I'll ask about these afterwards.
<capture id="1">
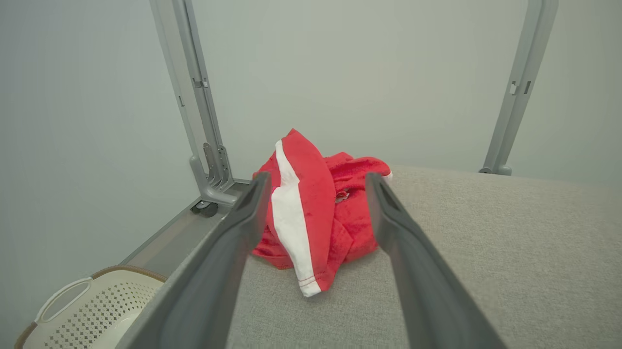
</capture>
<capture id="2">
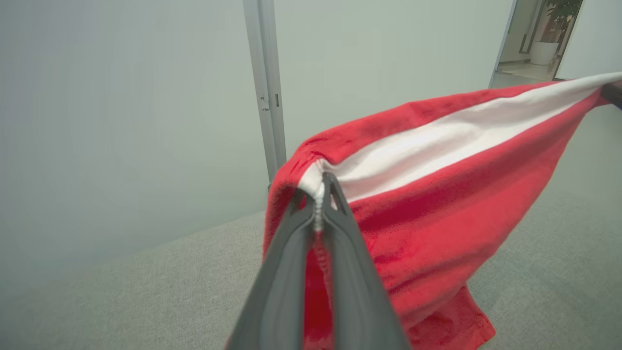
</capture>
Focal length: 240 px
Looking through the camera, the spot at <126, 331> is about 25 centimeters away.
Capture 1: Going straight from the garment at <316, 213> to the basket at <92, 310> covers 64 centimeters.
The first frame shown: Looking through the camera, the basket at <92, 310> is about 53 centimeters away.
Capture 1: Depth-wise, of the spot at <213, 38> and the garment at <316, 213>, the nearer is the garment at <316, 213>.
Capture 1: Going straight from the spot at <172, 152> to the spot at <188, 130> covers 10 centimeters.
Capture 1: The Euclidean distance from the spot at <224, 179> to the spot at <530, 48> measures 111 centimeters.
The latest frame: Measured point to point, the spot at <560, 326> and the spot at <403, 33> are 77 centimeters apart.
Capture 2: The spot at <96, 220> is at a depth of 56 centimeters.
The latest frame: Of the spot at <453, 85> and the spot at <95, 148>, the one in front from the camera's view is the spot at <95, 148>.
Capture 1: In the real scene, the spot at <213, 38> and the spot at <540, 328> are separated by 99 centimeters, point to point.
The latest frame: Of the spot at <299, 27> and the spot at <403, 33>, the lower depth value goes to the spot at <299, 27>.
